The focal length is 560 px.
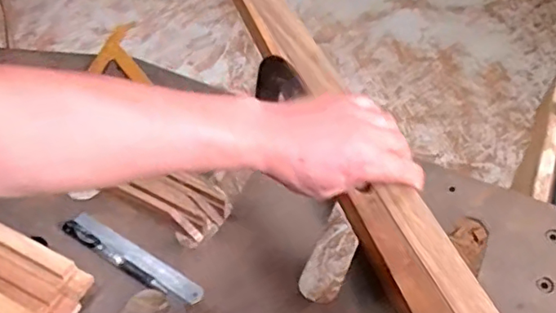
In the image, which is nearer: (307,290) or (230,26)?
(307,290)

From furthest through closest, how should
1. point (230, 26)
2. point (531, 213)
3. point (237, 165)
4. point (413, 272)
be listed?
point (230, 26) > point (531, 213) > point (413, 272) > point (237, 165)

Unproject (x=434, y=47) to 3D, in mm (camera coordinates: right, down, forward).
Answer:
(555, -386, 1999)

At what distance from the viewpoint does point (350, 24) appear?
1.979 meters

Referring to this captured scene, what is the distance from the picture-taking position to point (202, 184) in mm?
620

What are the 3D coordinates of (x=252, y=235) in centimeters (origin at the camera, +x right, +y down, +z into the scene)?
(-2.8, 8.7, 62.0)

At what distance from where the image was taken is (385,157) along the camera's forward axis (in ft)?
1.469

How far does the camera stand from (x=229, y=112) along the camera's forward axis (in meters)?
0.406

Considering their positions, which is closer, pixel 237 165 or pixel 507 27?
pixel 237 165

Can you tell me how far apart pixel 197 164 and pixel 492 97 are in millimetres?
1648

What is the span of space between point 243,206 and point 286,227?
0.175 feet

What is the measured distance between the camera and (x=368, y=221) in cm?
58.3

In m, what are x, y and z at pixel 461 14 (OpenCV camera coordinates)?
(0.690, -0.535, 2.123)

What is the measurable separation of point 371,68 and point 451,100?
0.925 feet

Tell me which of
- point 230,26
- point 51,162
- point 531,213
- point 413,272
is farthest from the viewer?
point 230,26

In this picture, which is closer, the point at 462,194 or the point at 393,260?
the point at 393,260

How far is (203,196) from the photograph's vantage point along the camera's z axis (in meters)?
0.616

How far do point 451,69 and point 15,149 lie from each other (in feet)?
5.880

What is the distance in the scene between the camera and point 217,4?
6.766ft

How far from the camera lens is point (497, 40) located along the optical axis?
2020mm

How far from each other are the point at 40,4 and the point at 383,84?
1353 mm

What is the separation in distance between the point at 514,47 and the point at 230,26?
999mm

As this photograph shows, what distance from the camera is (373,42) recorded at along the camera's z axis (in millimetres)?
1948
